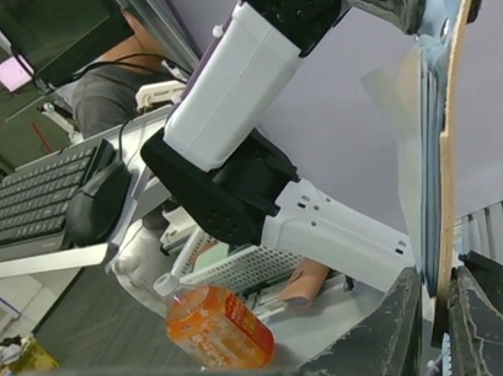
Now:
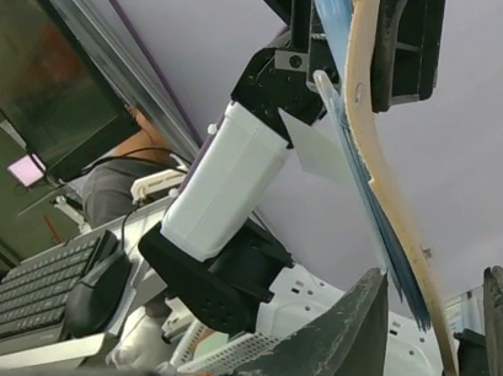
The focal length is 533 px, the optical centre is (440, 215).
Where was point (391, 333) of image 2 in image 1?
[398, 253]
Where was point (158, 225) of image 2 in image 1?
[157, 135]
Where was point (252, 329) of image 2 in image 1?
[257, 242]
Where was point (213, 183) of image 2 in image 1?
[218, 91]
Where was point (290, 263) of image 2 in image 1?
[296, 177]
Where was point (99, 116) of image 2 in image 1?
[88, 16]
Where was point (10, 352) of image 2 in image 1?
[12, 258]
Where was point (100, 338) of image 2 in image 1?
[103, 248]
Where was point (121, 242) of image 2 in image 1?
[118, 152]
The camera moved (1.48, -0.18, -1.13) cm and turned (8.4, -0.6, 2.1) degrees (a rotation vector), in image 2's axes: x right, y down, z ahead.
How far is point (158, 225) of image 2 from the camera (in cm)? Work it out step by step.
In image 1: (157, 135)
Lens distortion: small
Without the rotation = (157, 135) rotated by (-8.4, 0.6, -2.1) degrees = (166, 224)
Disparity in x = 166 - 158 = 8 px, too small to triangulate
Depth ≈ 47.2 cm
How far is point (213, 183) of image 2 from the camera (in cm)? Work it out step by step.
In image 1: (218, 91)
Lens distortion: small
Without the rotation = (218, 91) rotated by (-8.4, 0.6, -2.1) degrees = (226, 179)
Disparity in x = 226 - 213 = 13 px
Pixels from centre = 226 - 440 = -214 px
Depth = (focal length × move right - pixels from centre × move ahead) / disparity = (533 × 1.48 - (-214) × (-1.13)) / 13 = (788.84 - 241.82) / 13 = 547.02 / 13 = 42.1 cm
